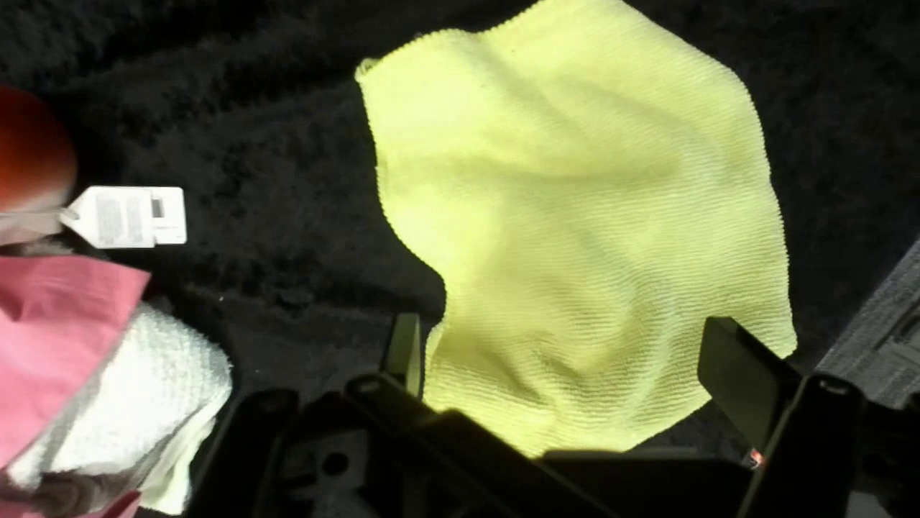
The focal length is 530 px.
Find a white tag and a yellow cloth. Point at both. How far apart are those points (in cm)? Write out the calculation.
White tag: at (129, 218), depth ≈ 27.1 cm
Yellow cloth: at (574, 201), depth ≈ 21.1 cm
Offset in the image plane ≈ 21.6 cm
Depth offset = 27.1 - 21.1 = 6.0 cm
Straight-line distance = √(offset in the image plane² + depth offset²) = √(21.6² + 6.0²) = 22.4 cm
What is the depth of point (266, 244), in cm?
27.9
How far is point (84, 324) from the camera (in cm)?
25.5
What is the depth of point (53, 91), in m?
0.268
